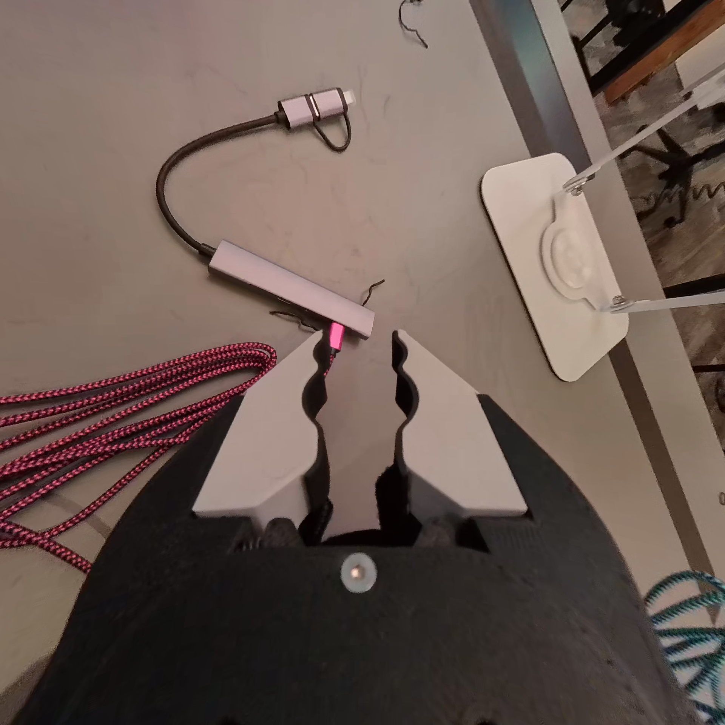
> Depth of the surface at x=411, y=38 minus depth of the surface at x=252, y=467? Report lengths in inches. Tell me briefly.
Estimated 7.9 in.
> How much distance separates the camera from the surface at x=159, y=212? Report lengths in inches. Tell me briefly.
About 6.7 in.
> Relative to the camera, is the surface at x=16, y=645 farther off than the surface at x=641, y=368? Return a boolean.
False
